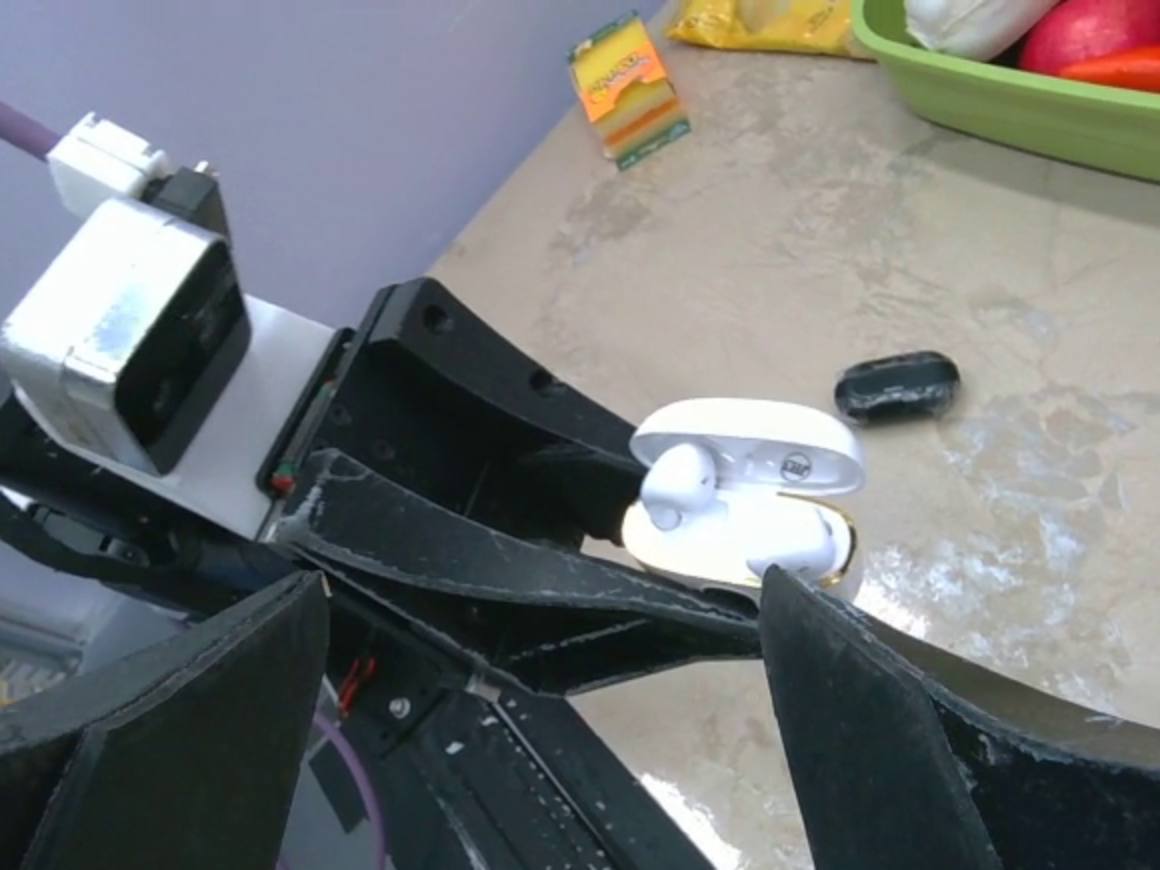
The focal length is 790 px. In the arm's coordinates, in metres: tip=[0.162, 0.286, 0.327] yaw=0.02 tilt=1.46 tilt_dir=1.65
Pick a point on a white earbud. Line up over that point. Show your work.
White earbud: pixel (793, 539)
Where the gripper would land: (862, 829)
Error right in the picture ~ 0.041 m, ignoring height (the point only appears left of the landing spot because of the viewpoint)
Error up in the picture ~ 0.016 m
Picture right, in the arm's axes = (cos(yaw), sin(yaw)) = (cos(0.02), sin(0.02)) = (1.000, 0.020)
Picture up, in the arm's axes = (-sin(yaw), cos(yaw)) = (-0.020, 1.000)
Move = error right * picture right + error up * picture up = 0.041 * (1.000, 0.020) + 0.016 * (-0.020, 1.000) = (0.041, 0.017) m
Target = tip + move = (0.162, 0.286) + (0.041, 0.017) = (0.203, 0.303) m
Distance to move = sqrt(0.041**2 + 0.017**2) = 0.044 m
Lined up to begin with (within 0.02 m)? 0.044 >= 0.02, so no
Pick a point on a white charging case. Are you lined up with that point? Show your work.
White charging case: pixel (779, 451)
Where the gripper would land: (862, 829)
Error right in the picture ~ 0.044 m, ignoring height (the point only appears left of the landing spot because of the viewpoint)
Error up in the picture ~ 0.032 m
Picture right, in the arm's axes = (cos(yaw), sin(yaw)) = (cos(0.02), sin(0.02)) = (1.000, 0.020)
Picture up, in the arm's axes = (-sin(yaw), cos(yaw)) = (-0.020, 1.000)
Move = error right * picture right + error up * picture up = 0.044 * (1.000, 0.020) + 0.032 * (-0.020, 1.000) = (0.043, 0.033) m
Target = tip + move = (0.162, 0.286) + (0.043, 0.033) = (0.205, 0.319) m
Distance to move = sqrt(0.043**2 + 0.033**2) = 0.054 m
Lined up (within 0.02 m)? 0.054 >= 0.02, so no
